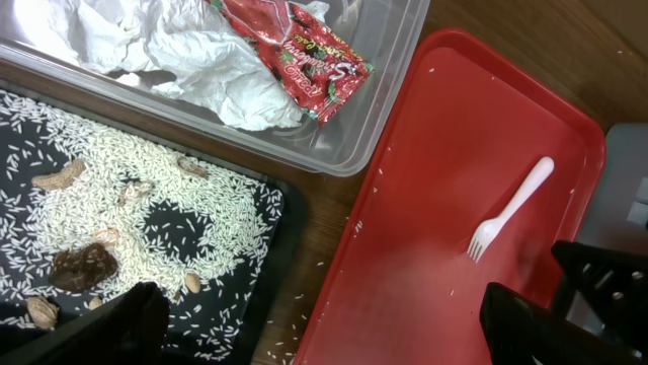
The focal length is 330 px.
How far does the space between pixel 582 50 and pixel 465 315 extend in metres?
0.351

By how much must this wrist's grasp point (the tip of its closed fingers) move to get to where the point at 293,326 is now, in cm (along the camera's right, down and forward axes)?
(-2.9, 10.5, 22.2)

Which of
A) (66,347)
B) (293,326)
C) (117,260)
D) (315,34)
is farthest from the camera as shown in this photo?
(293,326)

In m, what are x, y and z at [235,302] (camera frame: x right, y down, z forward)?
(-0.080, 0.107, 0.295)

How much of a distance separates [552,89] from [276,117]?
33.8cm

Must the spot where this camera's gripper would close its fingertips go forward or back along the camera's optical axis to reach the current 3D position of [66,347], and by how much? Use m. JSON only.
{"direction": "back", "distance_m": 0.034}

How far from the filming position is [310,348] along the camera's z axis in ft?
1.060

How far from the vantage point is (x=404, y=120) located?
329 mm

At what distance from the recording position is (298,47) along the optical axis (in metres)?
0.234

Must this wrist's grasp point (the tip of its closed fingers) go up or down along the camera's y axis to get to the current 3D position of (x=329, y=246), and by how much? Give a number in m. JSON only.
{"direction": "down", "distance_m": 0.028}

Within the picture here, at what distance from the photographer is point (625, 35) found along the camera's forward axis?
1.366 ft

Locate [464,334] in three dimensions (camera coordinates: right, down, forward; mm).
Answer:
(165, 177, 384)

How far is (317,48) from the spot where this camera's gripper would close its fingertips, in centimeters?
18.9

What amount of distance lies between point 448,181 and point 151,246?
0.293 m

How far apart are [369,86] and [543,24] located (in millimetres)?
237

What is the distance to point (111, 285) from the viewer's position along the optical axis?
0.848 ft

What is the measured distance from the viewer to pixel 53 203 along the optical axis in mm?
243

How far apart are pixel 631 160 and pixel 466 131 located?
0.220 meters

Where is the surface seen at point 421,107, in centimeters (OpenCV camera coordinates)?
(9.9, -7.7, 33.3)

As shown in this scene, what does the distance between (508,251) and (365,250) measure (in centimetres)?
19.1

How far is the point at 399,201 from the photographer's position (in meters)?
0.337

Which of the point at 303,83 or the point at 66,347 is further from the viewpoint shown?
the point at 303,83

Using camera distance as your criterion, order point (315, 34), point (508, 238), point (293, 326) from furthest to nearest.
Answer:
1. point (508, 238)
2. point (293, 326)
3. point (315, 34)

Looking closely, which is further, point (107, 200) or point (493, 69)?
point (493, 69)

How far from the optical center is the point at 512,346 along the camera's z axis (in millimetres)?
80

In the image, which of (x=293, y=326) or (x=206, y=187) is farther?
(x=293, y=326)

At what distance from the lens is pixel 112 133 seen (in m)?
0.250
